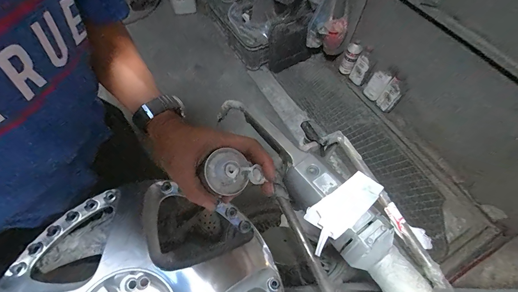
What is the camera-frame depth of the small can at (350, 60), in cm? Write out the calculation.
Opposite edges: (358, 42), (341, 74)
Physical size across the line of sight ~ 21.2 cm
Size in the image = sqrt((358 - 341)**2 + (74 - 42)**2) = 36 px
Focal length ~ 250 px
Distance = focal length * physical size / size in the image = 250 * 21.2 / 36 = 147.2 cm
